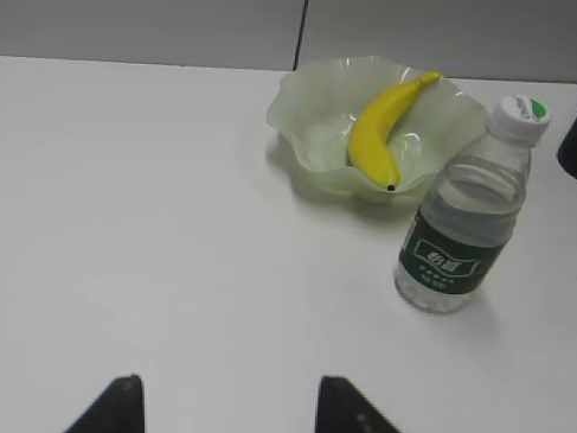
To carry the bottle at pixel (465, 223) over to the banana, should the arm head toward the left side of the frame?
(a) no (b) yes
b

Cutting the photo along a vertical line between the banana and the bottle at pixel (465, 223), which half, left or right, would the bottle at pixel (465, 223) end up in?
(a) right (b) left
a

